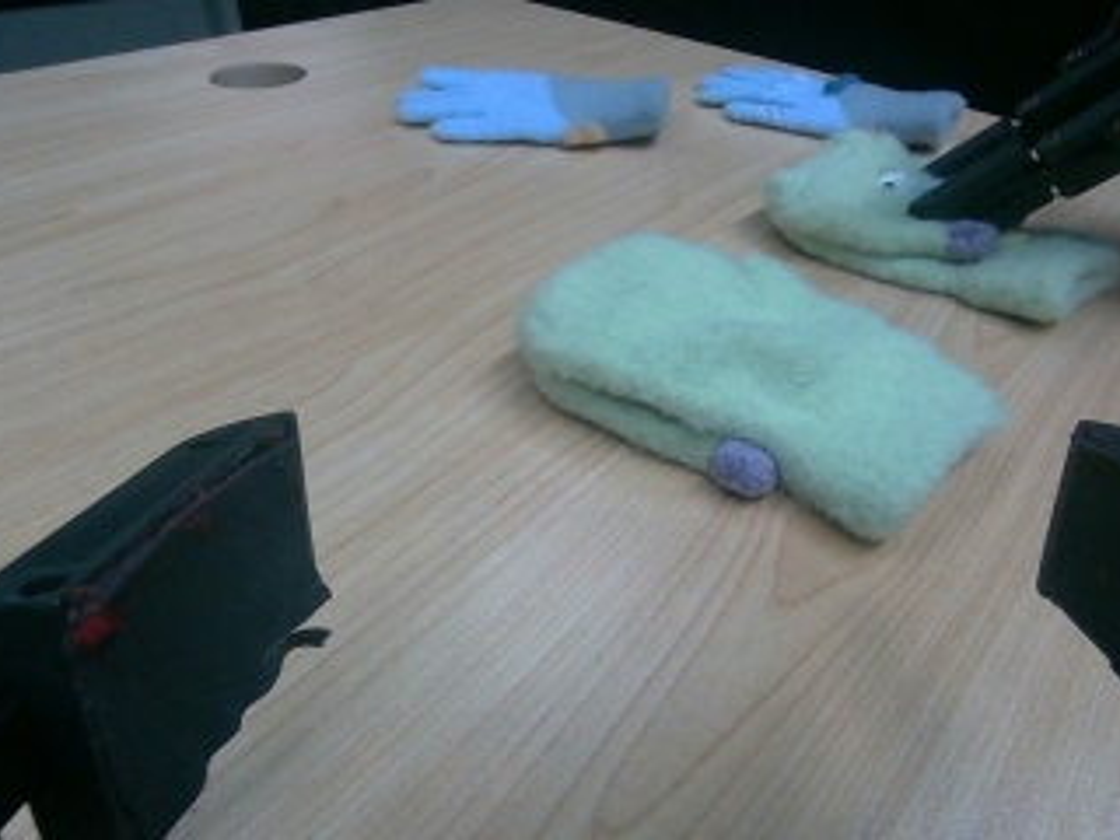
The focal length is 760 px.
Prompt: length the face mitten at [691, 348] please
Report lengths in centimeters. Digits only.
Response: 10.4

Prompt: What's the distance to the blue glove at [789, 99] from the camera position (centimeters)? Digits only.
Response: 39.1

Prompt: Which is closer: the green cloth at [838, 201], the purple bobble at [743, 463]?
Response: purple bobble

